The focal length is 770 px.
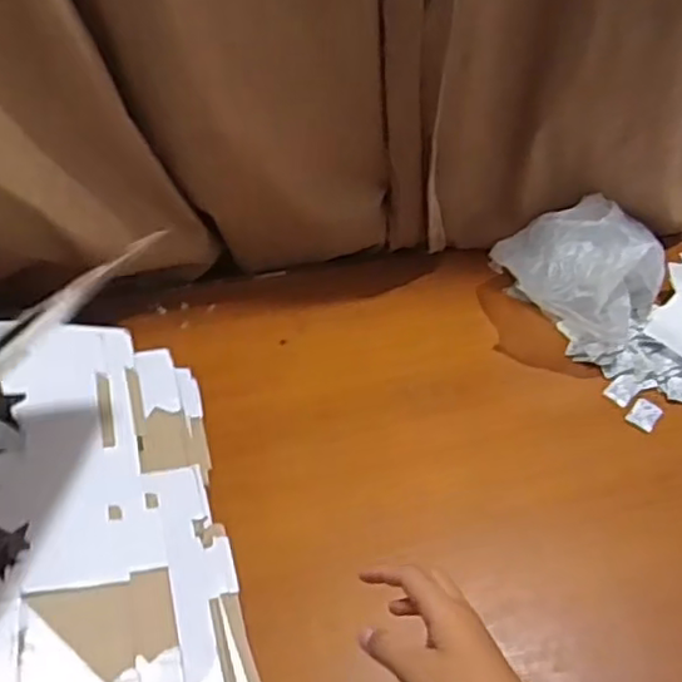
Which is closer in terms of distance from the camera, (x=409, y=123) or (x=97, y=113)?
(x=97, y=113)

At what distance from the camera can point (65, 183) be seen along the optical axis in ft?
2.519

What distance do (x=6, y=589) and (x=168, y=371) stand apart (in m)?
0.276

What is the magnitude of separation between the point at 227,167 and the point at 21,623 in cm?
46.2

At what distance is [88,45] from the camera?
673 millimetres

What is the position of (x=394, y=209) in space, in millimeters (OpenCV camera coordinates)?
(66, -159, 932)

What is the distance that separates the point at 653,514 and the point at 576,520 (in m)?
0.079

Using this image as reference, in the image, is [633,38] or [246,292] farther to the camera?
[246,292]

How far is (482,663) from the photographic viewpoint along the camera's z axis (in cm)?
45.9

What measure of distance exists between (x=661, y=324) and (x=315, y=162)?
17.31 inches

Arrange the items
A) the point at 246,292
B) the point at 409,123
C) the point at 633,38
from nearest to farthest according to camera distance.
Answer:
1. the point at 633,38
2. the point at 409,123
3. the point at 246,292

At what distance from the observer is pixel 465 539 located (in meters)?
0.755

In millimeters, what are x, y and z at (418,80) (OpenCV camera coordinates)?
(79, -262, 770)

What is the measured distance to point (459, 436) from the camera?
838mm

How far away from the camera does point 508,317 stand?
0.935 m

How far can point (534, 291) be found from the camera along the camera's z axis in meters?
0.852

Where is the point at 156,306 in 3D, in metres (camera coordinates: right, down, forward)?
(-0.227, -0.043, 0.966)

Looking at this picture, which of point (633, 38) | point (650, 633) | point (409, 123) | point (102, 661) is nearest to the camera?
point (102, 661)

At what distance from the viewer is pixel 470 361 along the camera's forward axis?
900 millimetres

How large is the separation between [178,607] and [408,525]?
242 mm

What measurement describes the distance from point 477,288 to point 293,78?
1.200 feet

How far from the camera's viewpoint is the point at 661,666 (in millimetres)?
652

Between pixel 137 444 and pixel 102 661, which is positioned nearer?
pixel 102 661
